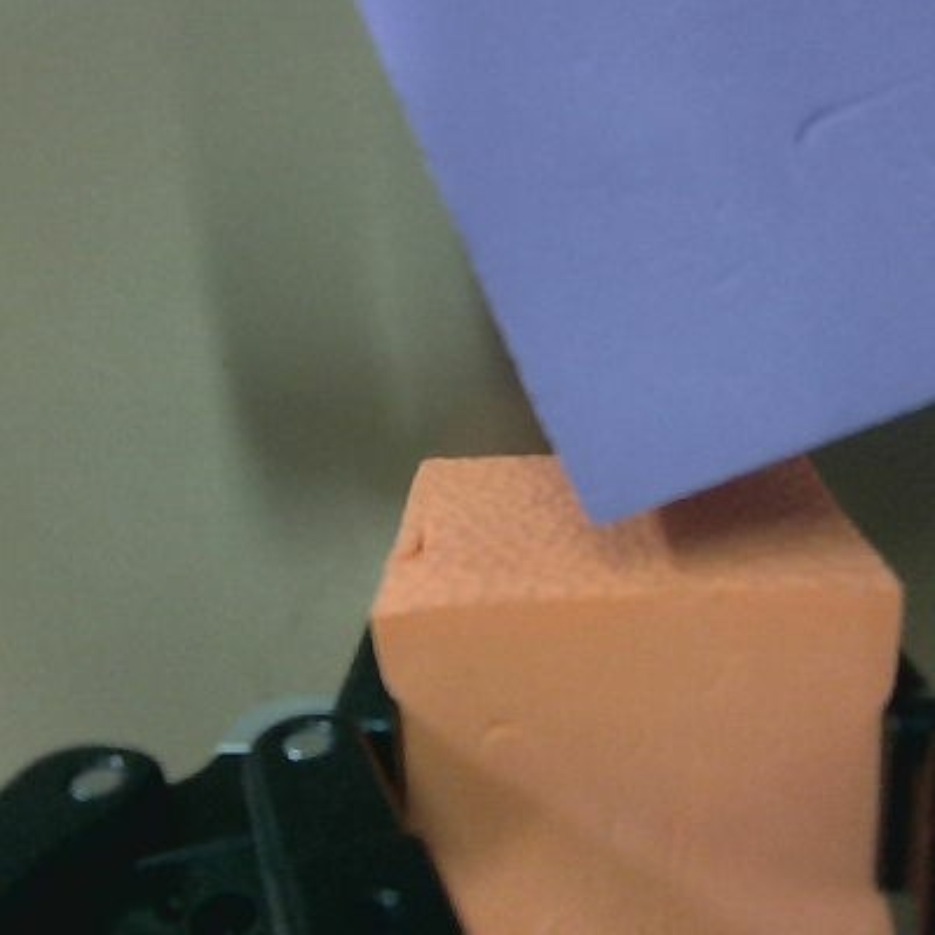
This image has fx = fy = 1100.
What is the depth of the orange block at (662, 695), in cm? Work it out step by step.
True size ~ 5.3 cm
Endpoints: (394, 695), (884, 695)
Apparent size = 884 - 394 = 490 px
Depth = focal length * true size / apparent size = 1100 * 5.3 / 490 = 11.9 cm
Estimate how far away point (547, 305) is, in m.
0.106
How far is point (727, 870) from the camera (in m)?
0.121
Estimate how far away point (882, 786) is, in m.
0.118
